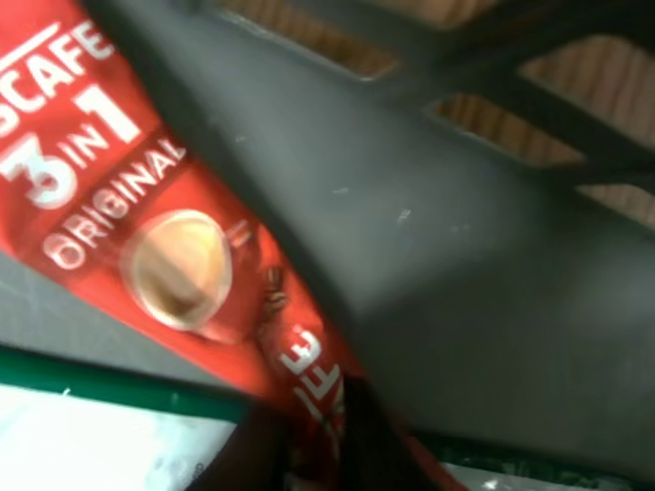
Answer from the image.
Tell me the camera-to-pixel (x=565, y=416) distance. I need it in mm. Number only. 124
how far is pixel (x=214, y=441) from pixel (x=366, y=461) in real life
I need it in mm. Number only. 37
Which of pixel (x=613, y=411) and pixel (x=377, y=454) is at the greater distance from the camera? pixel (x=613, y=411)
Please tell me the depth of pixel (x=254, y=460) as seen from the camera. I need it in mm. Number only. 65
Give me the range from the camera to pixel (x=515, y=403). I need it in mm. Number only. 119
